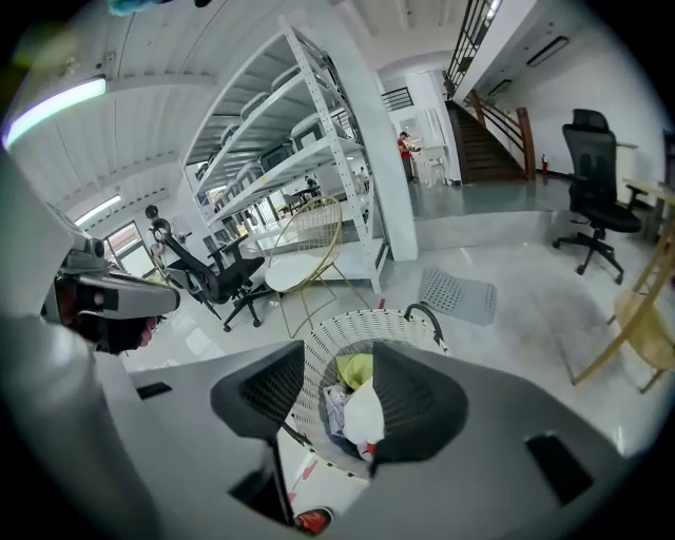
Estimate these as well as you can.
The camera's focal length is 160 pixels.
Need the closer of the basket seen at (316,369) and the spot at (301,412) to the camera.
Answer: The spot at (301,412)
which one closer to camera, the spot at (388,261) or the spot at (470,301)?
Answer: The spot at (470,301)
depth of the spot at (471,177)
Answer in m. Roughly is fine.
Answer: 2.1 metres
